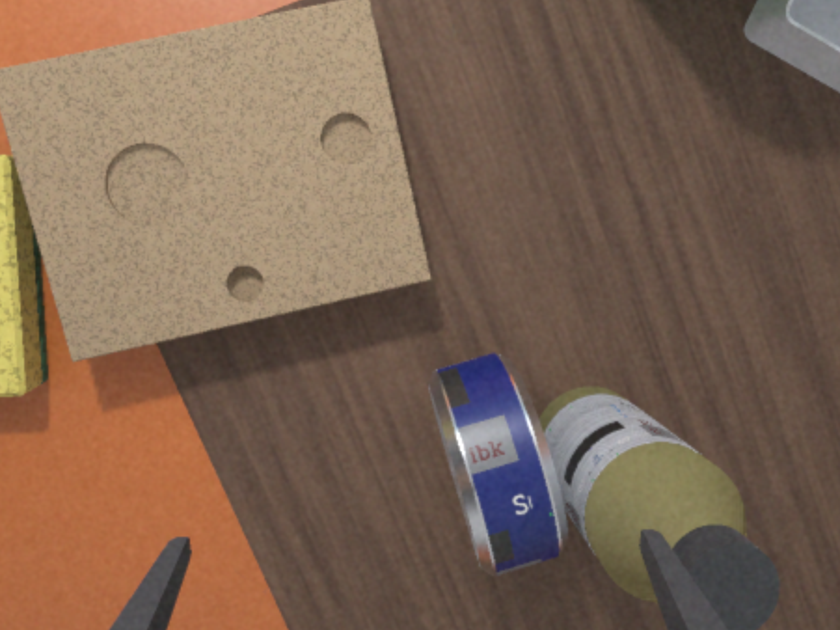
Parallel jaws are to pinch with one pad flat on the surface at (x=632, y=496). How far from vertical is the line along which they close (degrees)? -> about 63°
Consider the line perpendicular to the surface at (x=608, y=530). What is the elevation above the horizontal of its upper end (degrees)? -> about 27°
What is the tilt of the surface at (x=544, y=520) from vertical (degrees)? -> about 75°
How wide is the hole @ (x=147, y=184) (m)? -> about 0.03 metres
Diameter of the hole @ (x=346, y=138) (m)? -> about 0.02 metres
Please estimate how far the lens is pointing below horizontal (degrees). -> about 80°
